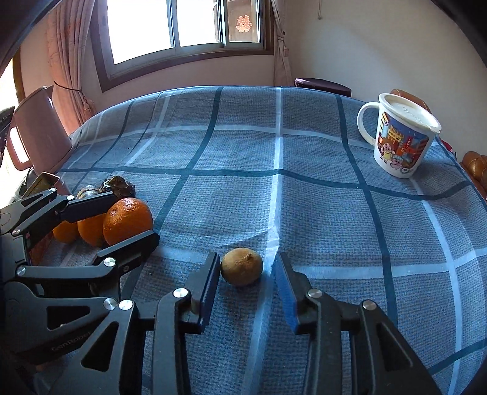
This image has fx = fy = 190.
Q: Splitting the image down the middle and listing items per half, on which half's list, right or left, does the oranges not appear?
A: right
B: left
A: A: right
Q: Imagine wiping the image blank with a sideways stroke beginning at the left border. Does the oranges vanish ahead of the centre point?
A: yes
B: no
A: A: yes
